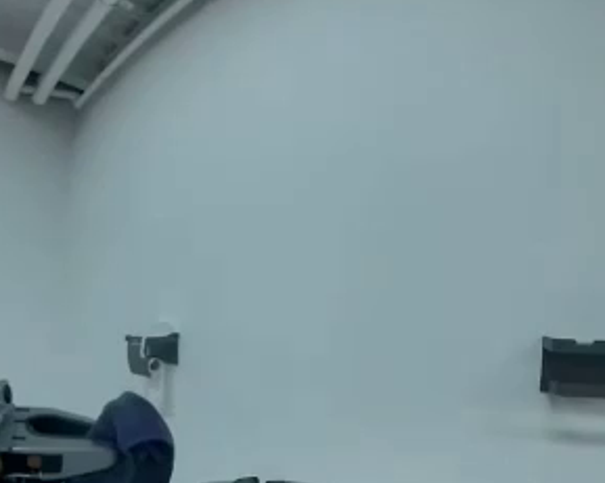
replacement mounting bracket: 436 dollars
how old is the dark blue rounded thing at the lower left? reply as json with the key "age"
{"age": "can't tell from the photo"}
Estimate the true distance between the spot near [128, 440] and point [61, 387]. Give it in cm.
Around 167.7 centimetres.
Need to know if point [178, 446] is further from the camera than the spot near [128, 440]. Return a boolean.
True
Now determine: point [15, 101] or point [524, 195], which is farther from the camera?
Point [15, 101].
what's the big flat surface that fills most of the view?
a plain pale wall
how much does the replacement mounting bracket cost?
436 dollars
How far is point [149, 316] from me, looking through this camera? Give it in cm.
Around 99.7 centimetres.
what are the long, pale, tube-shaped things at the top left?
pipes
